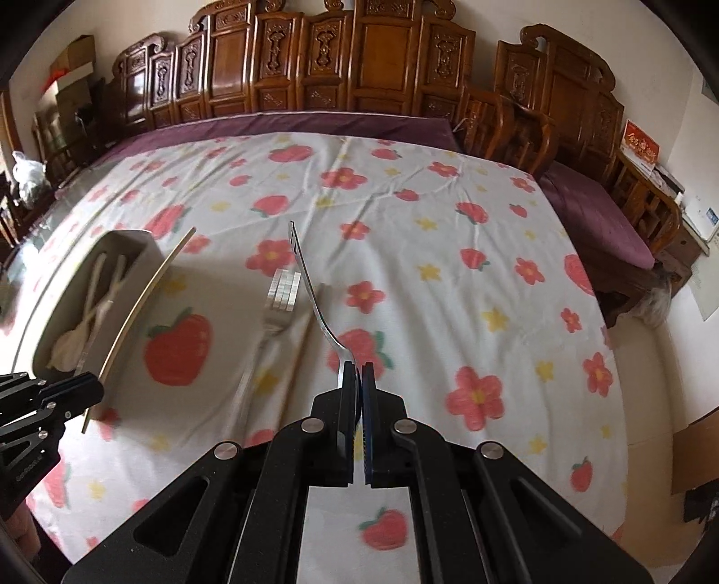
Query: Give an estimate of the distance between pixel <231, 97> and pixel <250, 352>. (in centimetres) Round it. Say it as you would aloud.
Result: one hundred thirty centimetres
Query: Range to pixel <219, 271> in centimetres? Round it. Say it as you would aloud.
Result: twenty-seven centimetres
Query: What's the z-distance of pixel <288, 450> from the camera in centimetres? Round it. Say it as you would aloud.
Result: seven centimetres
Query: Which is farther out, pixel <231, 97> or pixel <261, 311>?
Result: pixel <231, 97>
